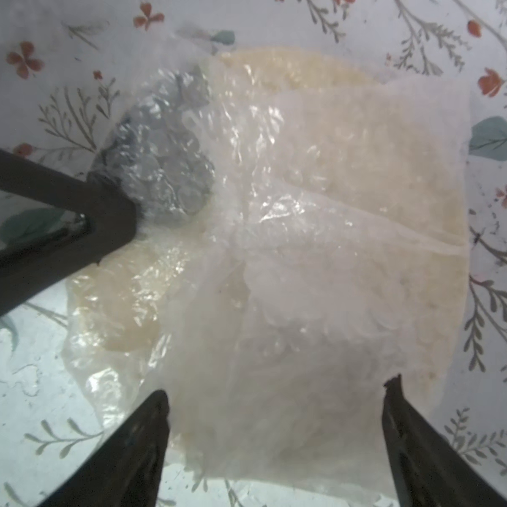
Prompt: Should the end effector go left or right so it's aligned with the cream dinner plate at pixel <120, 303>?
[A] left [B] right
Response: A

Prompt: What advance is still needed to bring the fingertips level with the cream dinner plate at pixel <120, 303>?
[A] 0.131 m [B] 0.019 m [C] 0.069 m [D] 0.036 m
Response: D

